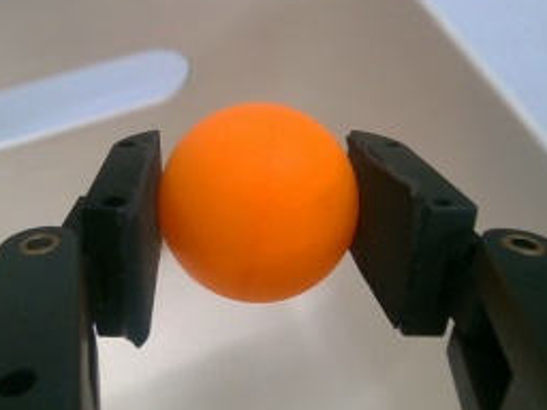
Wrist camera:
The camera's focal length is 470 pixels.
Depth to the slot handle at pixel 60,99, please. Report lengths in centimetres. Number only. 24.6
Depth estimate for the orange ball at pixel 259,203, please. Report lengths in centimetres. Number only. 9.3
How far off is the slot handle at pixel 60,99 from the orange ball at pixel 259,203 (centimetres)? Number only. 20.0
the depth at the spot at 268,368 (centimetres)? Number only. 21.0
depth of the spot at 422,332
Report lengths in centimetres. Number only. 9.2
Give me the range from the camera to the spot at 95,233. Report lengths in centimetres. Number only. 7.8
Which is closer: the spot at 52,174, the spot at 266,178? spot at 266,178
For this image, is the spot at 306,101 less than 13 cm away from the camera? no
